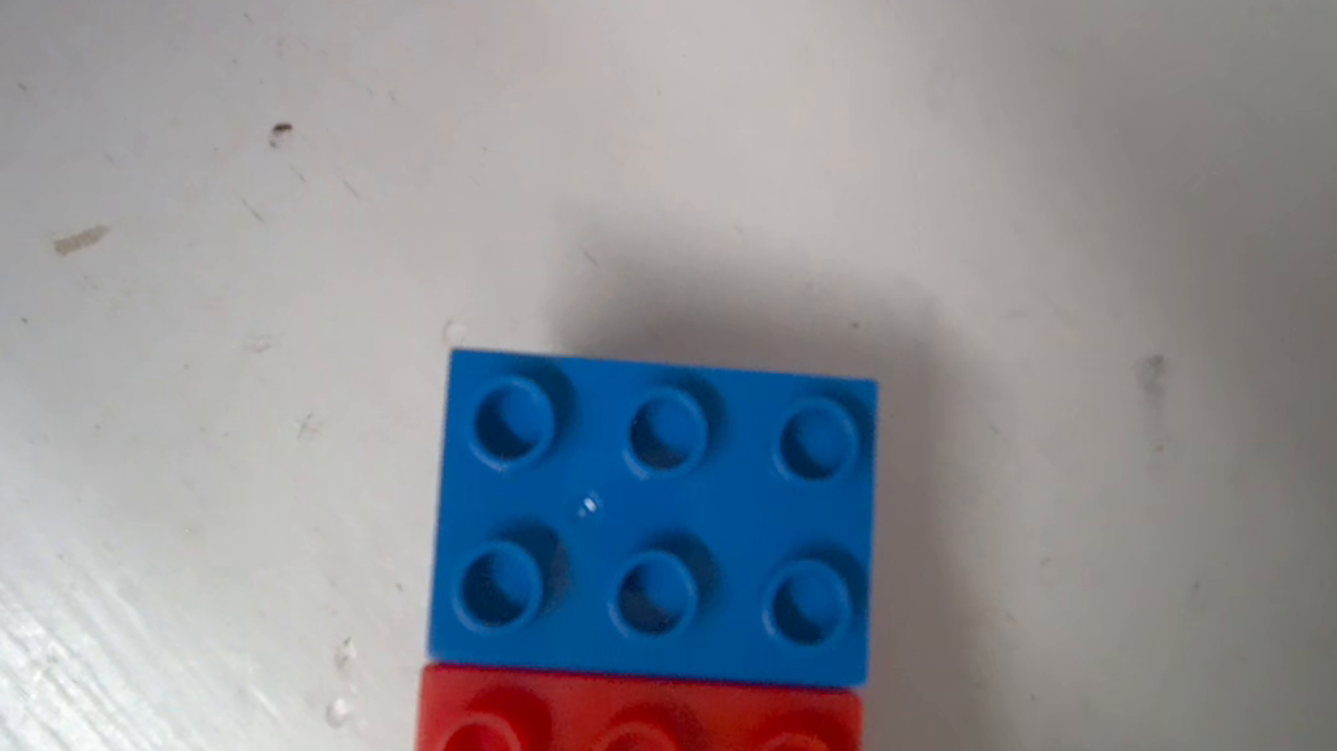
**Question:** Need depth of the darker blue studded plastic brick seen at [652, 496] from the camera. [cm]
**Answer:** Approximately 9 centimeters.

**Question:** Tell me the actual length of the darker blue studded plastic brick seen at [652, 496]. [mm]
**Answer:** Approximately 42 millimeters.

